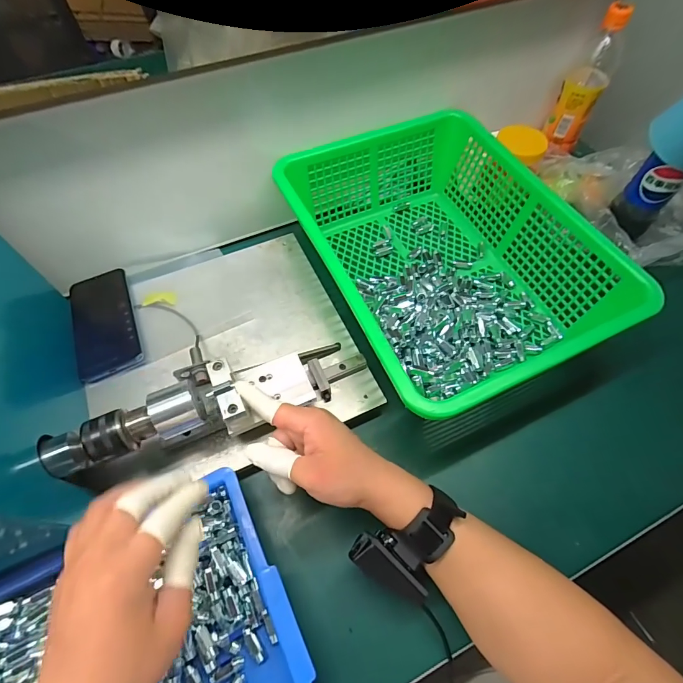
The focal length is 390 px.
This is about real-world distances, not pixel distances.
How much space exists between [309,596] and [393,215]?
1.726 feet

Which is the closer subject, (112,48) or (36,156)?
(36,156)

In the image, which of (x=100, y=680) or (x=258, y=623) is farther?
(x=258, y=623)

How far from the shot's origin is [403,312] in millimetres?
469

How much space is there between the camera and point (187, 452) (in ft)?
1.354

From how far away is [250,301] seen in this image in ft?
1.652

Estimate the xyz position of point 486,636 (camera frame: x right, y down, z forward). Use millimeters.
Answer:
(119, 242, 311)

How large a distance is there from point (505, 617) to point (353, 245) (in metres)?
0.480

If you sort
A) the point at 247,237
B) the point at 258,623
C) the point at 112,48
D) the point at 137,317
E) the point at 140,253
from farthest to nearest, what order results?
the point at 112,48, the point at 247,237, the point at 140,253, the point at 137,317, the point at 258,623

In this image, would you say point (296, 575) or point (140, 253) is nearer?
point (296, 575)

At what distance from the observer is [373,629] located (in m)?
0.350

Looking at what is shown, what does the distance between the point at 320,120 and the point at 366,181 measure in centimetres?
24.0

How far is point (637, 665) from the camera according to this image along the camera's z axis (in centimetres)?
27.0

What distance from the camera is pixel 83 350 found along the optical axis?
462mm

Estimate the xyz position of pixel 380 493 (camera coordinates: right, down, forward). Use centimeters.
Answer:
(3.2, 12.5, 31.5)

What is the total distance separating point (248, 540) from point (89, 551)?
0.460 feet

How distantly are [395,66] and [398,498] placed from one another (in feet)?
2.285

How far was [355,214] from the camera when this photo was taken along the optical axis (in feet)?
2.008

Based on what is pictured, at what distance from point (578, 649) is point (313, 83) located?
828 millimetres

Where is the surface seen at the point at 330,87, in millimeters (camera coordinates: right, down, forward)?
(-20, -452, 698)

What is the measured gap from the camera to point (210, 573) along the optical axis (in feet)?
1.162

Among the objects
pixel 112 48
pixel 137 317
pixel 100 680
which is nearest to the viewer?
pixel 100 680

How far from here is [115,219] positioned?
0.495 m
